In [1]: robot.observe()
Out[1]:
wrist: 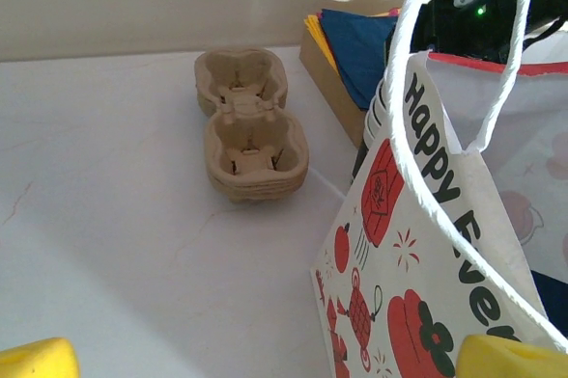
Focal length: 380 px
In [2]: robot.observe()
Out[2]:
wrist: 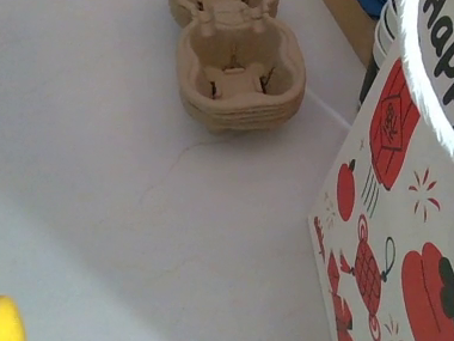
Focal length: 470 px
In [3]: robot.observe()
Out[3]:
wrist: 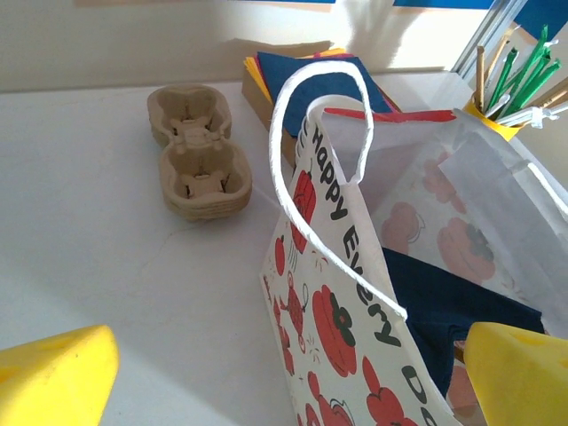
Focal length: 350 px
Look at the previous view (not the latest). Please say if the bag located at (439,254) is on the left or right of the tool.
Right
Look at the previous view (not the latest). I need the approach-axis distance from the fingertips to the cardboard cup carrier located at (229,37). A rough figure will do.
About 35 cm
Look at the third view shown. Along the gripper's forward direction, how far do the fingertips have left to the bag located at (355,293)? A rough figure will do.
About 8 cm
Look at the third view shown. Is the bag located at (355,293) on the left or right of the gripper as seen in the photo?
Right
